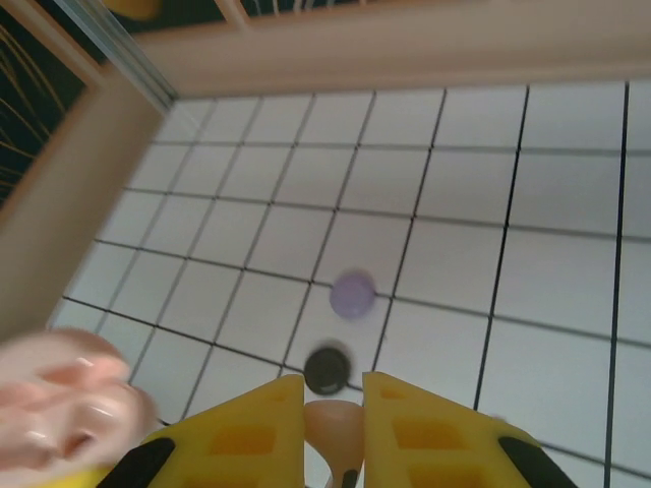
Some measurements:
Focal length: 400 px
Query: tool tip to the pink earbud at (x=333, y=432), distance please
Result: 8 millimeters.
